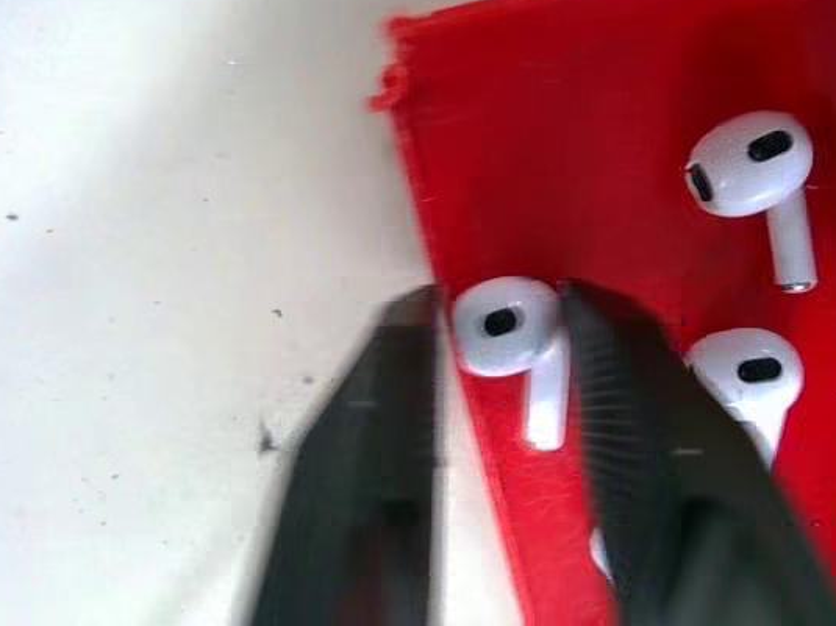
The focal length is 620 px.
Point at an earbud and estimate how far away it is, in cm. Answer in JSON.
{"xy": [750, 164], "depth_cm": 9.4}
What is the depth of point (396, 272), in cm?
11.0
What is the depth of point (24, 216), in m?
0.108
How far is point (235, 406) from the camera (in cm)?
11.6
